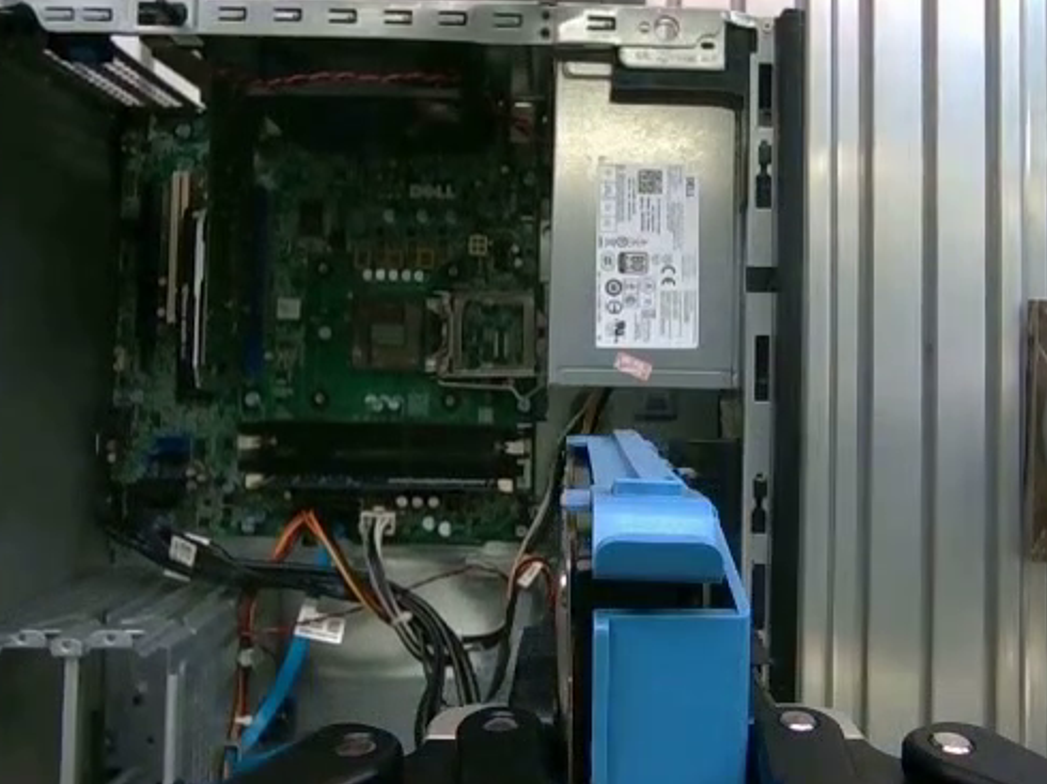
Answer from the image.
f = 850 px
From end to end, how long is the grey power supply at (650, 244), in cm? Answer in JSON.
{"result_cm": 11.6}
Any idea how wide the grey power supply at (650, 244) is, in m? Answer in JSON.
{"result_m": 0.076}
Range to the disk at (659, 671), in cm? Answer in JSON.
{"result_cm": 11.0}
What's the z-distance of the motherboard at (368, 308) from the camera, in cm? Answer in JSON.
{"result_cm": 48.9}
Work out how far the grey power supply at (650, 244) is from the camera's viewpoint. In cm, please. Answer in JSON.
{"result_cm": 35.3}
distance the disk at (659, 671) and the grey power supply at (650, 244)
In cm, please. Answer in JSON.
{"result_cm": 25.7}
